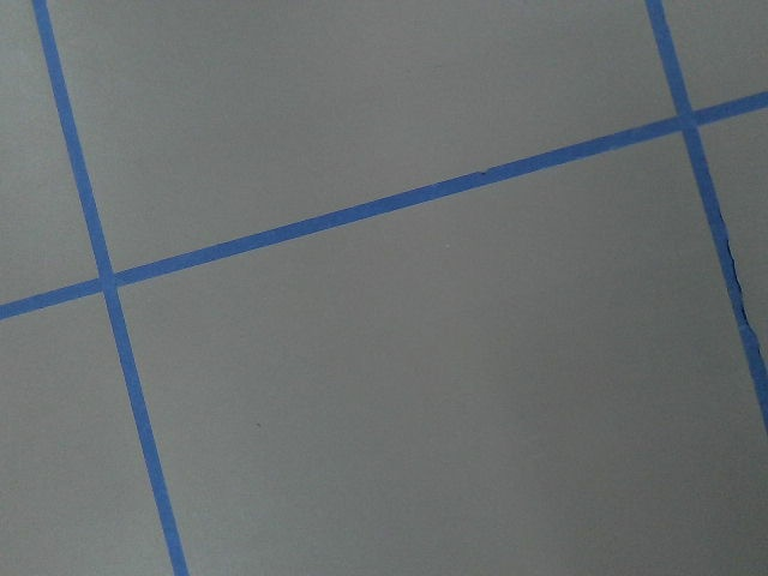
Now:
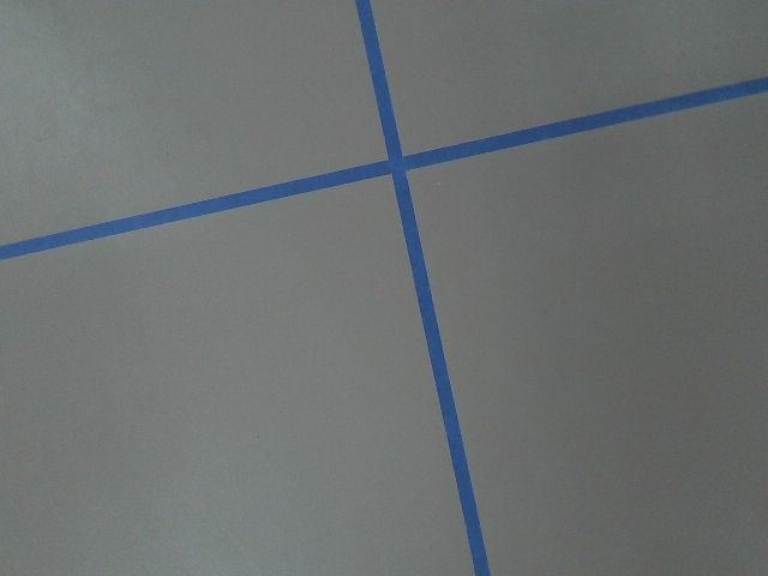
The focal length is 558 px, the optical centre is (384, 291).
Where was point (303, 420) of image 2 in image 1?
[30, 540]
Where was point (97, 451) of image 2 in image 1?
out of view
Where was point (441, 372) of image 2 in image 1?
[159, 489]
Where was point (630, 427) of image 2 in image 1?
[347, 539]
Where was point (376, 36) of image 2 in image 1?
[82, 154]
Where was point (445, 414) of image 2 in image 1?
[166, 531]
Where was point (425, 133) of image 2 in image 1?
[133, 249]
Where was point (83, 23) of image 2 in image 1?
out of view
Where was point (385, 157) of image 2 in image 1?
[95, 276]
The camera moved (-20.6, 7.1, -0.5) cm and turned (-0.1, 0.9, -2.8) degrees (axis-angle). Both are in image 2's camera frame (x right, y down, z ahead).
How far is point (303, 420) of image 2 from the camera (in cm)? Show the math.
In image 1: (30, 540)
Lens distortion: small
Corrected for the turn = (30, 540) rotated by (0.1, -0.9, 2.8) degrees = (6, 523)
Parallax in x = 6 - 303 = -297 px
Pixels from centre = 6 - 384 = -378 px
Depth = (focal length · move right - pixels from centre · move ahead) / parallax = (558 · (-20.6) - (-378) · (-0.5)) / (-297) = (-11494.8 - 189) / (-297) = -11683.8 / (-297) = 39.3 cm
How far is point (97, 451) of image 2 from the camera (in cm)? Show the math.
In image 1: out of view, so can't triangulate
Estimated depth ≈ 39.9 cm
